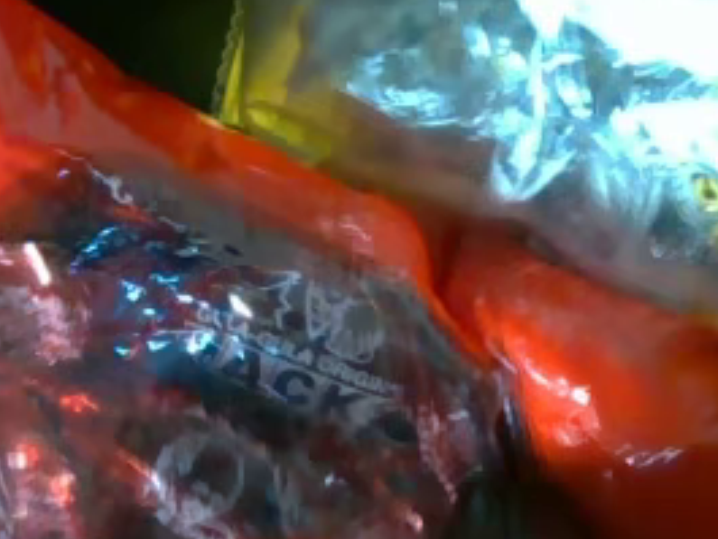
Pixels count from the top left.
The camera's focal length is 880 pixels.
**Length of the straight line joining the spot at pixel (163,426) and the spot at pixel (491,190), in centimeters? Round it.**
around 4cm

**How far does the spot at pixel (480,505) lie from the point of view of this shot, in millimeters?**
around 89mm

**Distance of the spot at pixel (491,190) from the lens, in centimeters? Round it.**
around 9cm

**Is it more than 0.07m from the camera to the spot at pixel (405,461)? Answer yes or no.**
yes

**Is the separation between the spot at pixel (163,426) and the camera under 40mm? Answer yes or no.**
no

